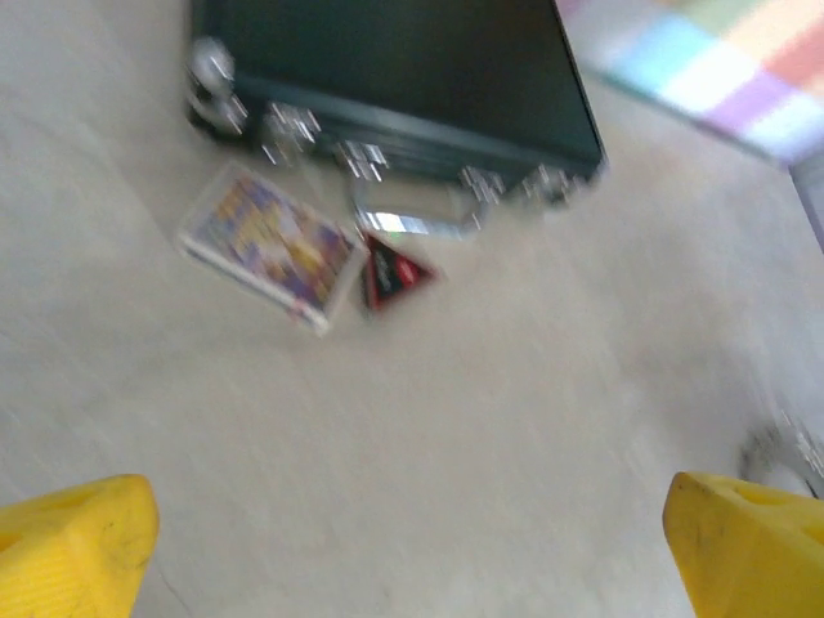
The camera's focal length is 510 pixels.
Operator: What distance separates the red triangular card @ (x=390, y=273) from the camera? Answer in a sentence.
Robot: By my estimate, the red triangular card @ (x=390, y=273) is 12.7 inches from the camera.
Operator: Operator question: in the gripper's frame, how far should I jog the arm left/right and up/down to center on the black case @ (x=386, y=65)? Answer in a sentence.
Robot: The in-plane displacement from the gripper axis to the black case @ (x=386, y=65) amounts to 0.4 inches left and 2.8 inches up.
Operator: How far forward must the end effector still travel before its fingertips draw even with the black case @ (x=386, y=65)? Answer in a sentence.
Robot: Only counting the approach direction, the black case @ (x=386, y=65) is forward of the fingertip plane by 10.7 inches.
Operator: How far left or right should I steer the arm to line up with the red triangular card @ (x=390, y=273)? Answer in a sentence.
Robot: Lining my fingers up with the red triangular card @ (x=390, y=273) takes a sideways move of 0.4 inches left.
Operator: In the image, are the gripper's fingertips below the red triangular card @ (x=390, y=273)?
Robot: Yes.
